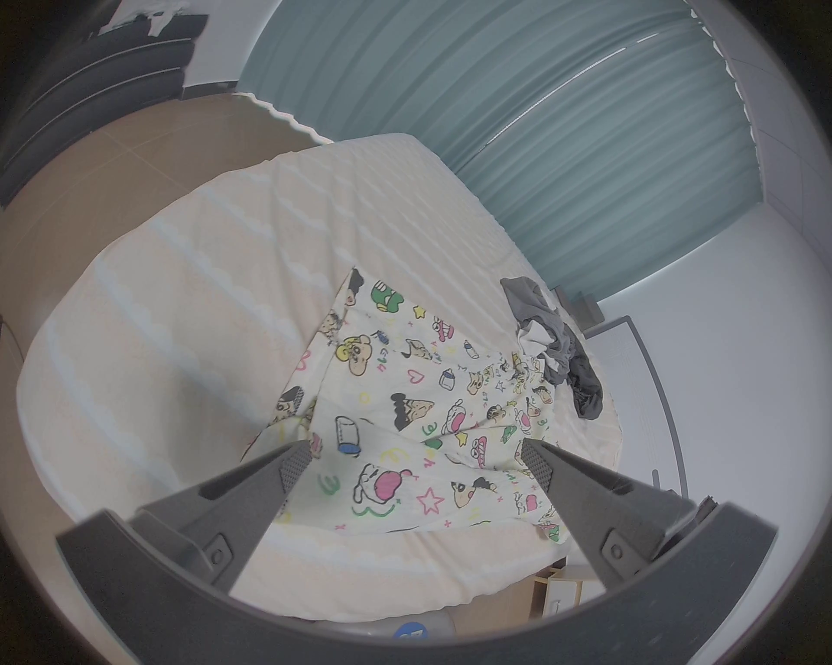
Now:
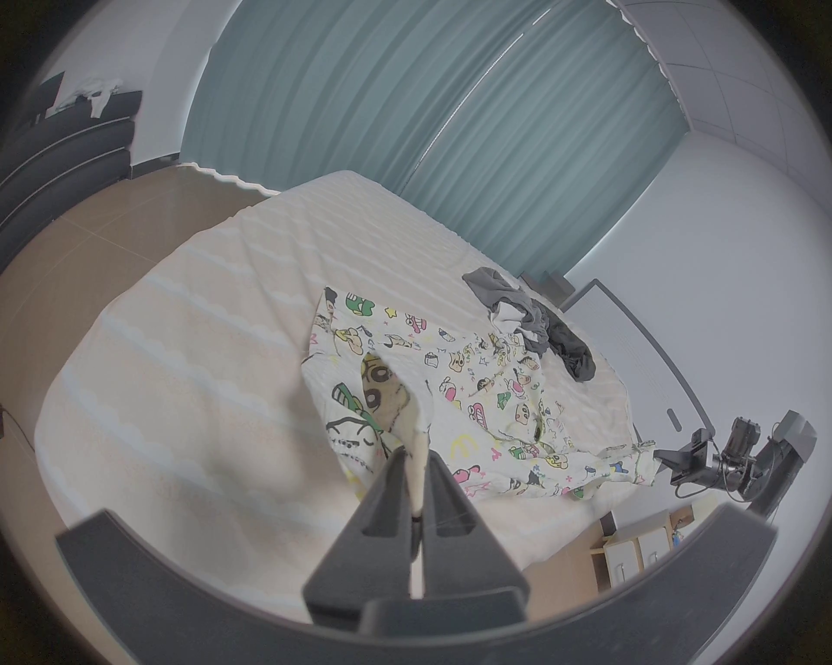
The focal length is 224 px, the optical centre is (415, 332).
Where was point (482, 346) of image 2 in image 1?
[504, 367]
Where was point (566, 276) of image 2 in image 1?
[599, 303]
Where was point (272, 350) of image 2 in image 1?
[275, 340]
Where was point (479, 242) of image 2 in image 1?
[522, 242]
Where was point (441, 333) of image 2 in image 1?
[466, 345]
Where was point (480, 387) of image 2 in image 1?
[489, 416]
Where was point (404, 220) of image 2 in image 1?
[456, 202]
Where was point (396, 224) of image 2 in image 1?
[446, 205]
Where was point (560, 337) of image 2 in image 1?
[578, 369]
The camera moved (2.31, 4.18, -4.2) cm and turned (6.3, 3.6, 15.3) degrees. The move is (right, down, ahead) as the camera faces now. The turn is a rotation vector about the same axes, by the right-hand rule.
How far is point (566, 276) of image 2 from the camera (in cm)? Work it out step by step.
Match in image 1: (599, 303)
Lens distortion: too large to triangulate
Estimated depth ≈ 188.8 cm
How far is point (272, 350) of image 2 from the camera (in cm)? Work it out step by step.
Match in image 1: (275, 340)
Lens distortion: too large to triangulate
Estimated depth ≈ 21.2 cm
